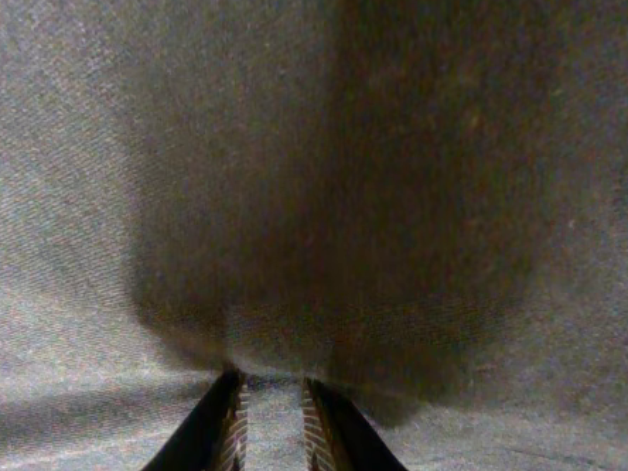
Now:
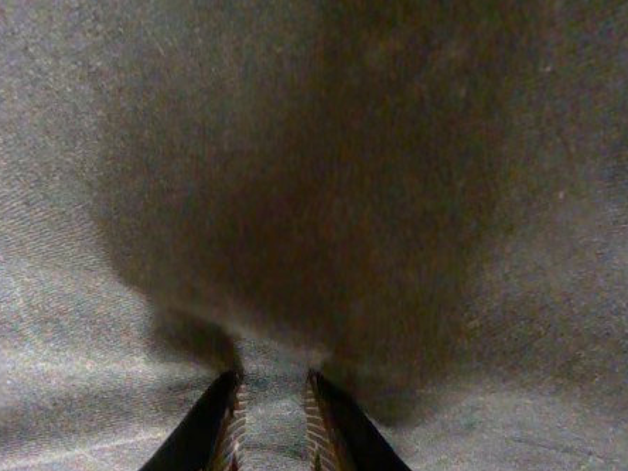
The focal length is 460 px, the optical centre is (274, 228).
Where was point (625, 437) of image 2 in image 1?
out of view
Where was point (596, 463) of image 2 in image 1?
out of view
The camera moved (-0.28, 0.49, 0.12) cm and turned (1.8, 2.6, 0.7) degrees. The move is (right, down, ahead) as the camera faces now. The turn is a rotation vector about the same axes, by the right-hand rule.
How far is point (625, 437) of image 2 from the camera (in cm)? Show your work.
Match in image 1: out of view, so can't triangulate
Estimated depth ≈ 9.0 cm
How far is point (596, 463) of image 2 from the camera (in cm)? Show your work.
Match in image 1: out of view, so can't triangulate
Estimated depth ≈ 9.6 cm
